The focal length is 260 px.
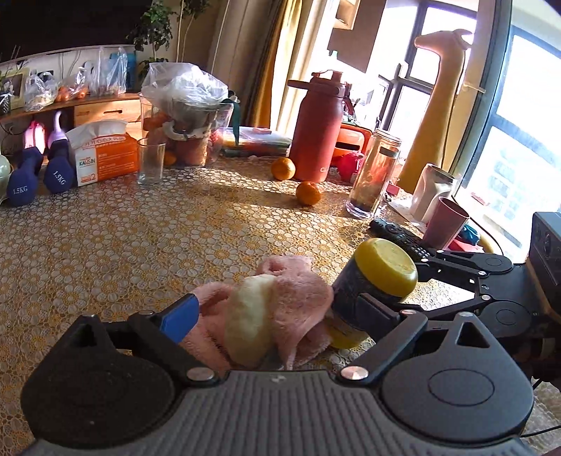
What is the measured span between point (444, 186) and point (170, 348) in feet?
2.05

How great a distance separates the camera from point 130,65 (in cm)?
127.8

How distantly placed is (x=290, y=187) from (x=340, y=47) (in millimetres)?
2314

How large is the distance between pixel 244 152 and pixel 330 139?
22.3cm

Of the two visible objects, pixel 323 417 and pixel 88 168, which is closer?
pixel 323 417

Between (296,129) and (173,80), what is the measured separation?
11.66 inches

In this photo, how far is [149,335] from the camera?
0.07m

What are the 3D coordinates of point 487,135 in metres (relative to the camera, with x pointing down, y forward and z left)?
(-0.962, 1.832, -2.068)

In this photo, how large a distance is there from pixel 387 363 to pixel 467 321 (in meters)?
0.04

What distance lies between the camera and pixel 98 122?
368 millimetres

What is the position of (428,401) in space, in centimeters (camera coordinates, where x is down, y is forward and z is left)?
(3.8, 4.3, -3.4)

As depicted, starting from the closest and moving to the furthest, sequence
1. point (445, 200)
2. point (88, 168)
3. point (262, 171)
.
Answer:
point (88, 168) → point (445, 200) → point (262, 171)

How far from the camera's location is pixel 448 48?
2.292 feet

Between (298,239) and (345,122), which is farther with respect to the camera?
(345,122)

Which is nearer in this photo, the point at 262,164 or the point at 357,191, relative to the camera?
the point at 357,191

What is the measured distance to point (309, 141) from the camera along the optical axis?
555 mm

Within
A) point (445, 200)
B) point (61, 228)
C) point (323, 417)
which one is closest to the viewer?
point (323, 417)

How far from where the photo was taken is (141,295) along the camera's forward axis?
244mm

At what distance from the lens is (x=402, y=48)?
2114 millimetres

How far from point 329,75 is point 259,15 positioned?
1338 mm

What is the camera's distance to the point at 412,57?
2.18m

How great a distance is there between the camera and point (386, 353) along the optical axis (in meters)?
0.06

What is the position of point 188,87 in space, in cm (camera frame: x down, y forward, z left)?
(-26.7, 40.6, 16.2)
